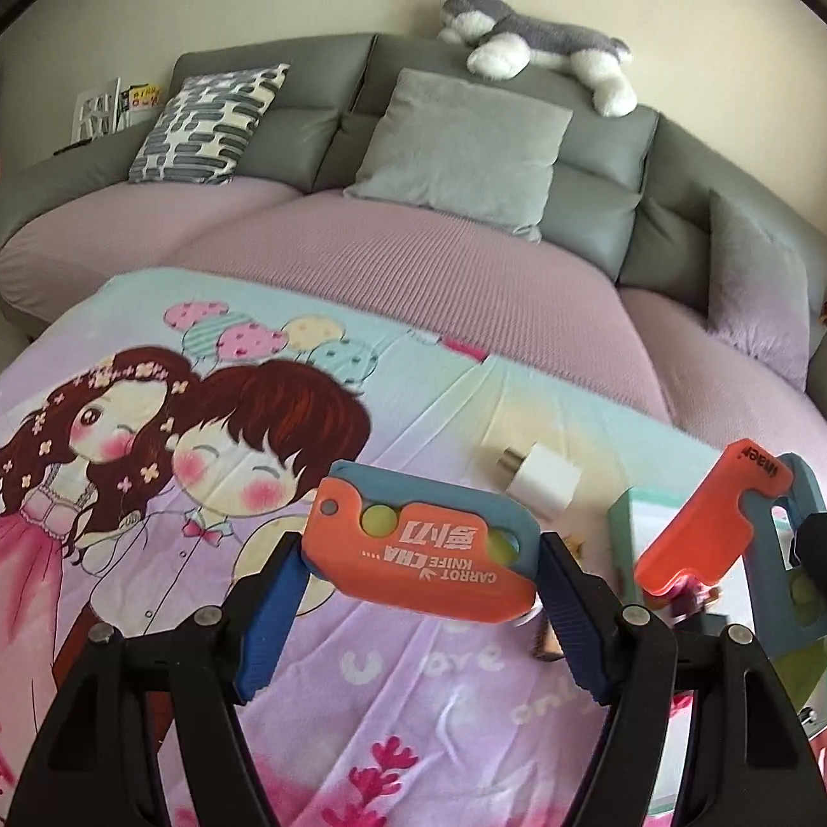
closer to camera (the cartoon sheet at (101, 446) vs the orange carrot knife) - The orange carrot knife
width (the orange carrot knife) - 3.8 centimetres
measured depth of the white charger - 25.7 centimetres
